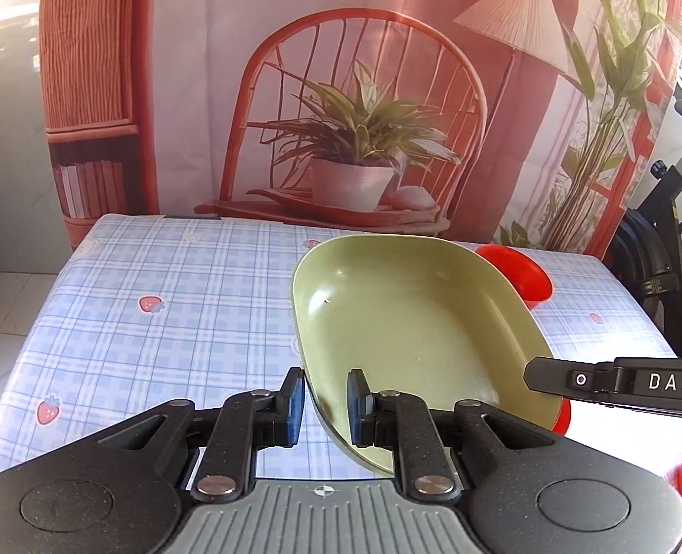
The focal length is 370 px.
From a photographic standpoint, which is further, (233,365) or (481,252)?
(481,252)

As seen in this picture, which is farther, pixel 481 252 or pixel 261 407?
pixel 481 252

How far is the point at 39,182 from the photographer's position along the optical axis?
2.559ft

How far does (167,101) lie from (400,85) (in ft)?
1.12

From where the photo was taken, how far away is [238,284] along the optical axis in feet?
1.32

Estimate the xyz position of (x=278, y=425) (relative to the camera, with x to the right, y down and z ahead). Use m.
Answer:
(-0.017, 0.040, 0.094)

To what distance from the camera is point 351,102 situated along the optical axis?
0.50m

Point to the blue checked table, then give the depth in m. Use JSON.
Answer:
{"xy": [174, 300], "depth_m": 0.362}

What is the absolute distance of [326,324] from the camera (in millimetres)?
189

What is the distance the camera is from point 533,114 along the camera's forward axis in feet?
1.79

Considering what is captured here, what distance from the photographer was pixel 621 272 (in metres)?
0.81

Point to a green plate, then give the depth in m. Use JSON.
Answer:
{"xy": [411, 320], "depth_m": 0.203}

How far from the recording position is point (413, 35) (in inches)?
17.38

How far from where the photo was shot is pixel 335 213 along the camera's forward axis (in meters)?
0.62

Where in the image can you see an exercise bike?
(663, 231)

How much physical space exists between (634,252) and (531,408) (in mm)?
934

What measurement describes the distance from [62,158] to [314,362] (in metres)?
0.58

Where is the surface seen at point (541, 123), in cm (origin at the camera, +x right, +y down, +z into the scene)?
(36.5, -27.9, 55.8)

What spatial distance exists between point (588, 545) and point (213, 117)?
22.47 inches

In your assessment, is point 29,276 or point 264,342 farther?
point 29,276
